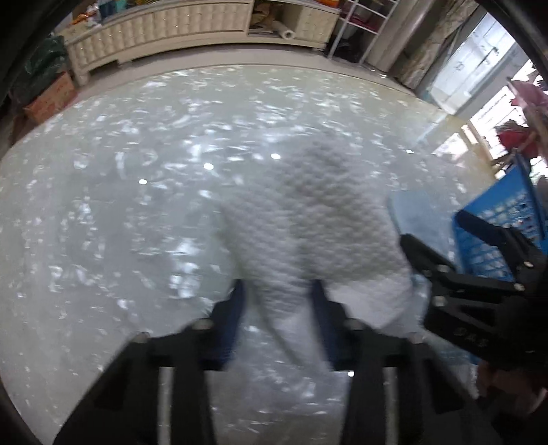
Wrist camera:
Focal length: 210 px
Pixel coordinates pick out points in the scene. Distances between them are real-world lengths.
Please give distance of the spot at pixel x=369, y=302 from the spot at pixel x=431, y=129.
I get 34.7 cm.
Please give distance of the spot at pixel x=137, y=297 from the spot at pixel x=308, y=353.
I get 12.0 cm.
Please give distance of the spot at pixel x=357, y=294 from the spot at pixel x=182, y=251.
I get 12.5 cm.
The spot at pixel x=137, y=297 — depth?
I'd say 11.0 cm.
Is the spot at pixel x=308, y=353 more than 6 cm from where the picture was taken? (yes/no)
Yes.
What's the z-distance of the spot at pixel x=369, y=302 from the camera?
The depth is 13.8 cm.
